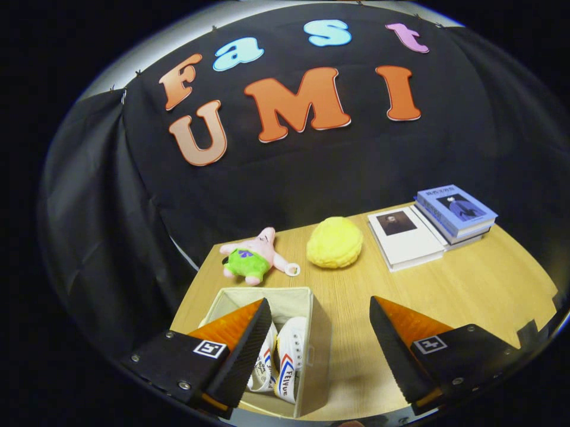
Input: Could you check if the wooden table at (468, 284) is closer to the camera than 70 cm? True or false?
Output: true
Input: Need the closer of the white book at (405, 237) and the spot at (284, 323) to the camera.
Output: spot at (284, 323)
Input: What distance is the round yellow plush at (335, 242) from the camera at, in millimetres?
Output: 475
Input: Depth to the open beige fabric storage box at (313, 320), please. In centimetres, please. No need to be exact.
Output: 23
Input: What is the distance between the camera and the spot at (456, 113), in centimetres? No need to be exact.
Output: 48
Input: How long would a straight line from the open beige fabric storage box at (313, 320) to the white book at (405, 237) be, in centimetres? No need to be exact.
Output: 40
